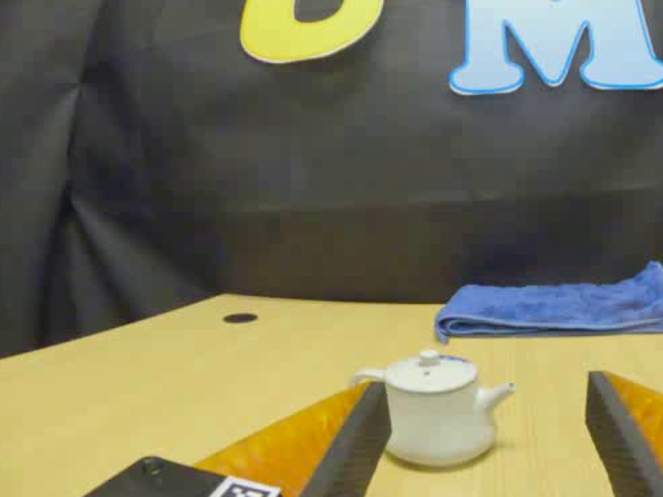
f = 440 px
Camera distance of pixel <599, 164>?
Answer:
About 566 mm
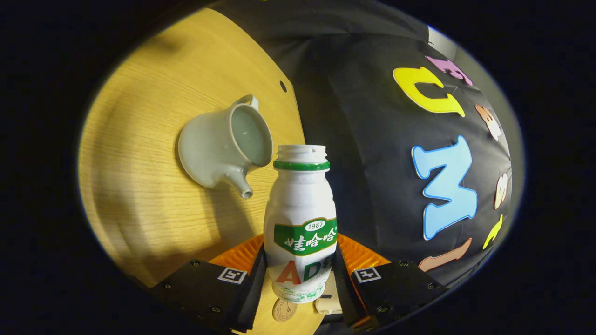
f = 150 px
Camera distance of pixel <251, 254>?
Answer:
About 91 mm
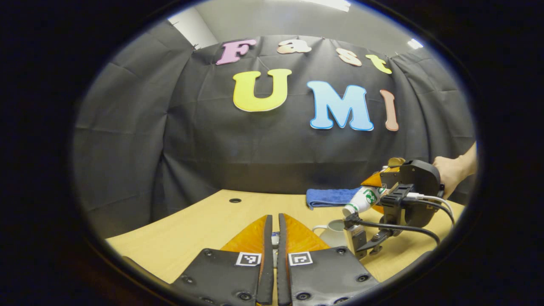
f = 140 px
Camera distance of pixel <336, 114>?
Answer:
About 636 mm
